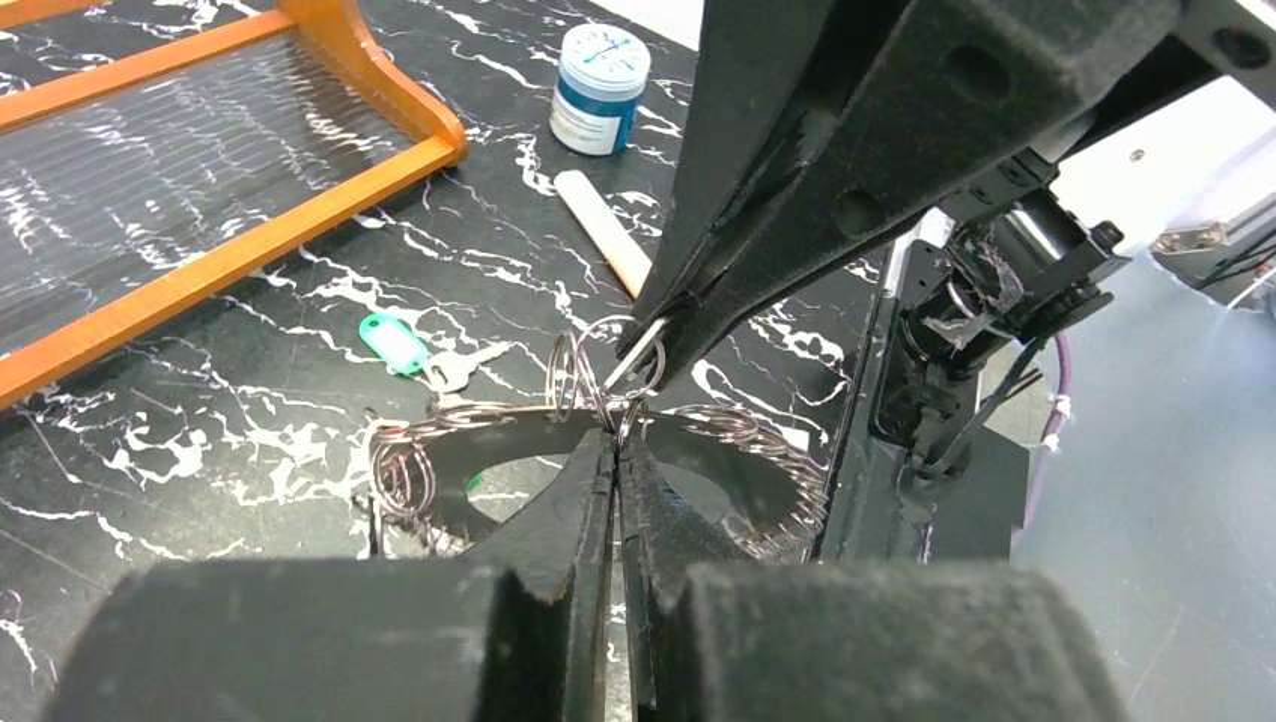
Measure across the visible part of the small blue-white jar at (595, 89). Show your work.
Actual size ≈ 5.9 cm
Opposite edges: (558, 82), (639, 98)
Apparent size = sqrt((639 - 558)^2 + (98 - 82)^2) = 83 px
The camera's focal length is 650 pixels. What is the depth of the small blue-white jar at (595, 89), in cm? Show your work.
Distance = focal length * actual size / apparent size = 650 * 5.9 / 83 = 46.2 cm
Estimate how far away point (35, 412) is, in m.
0.318
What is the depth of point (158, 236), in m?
0.382
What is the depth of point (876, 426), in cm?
42.7
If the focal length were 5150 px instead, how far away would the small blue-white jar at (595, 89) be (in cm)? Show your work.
Distance = focal length * actual size / apparent size = 5150 * 5.9 / 83 = 366.1 cm
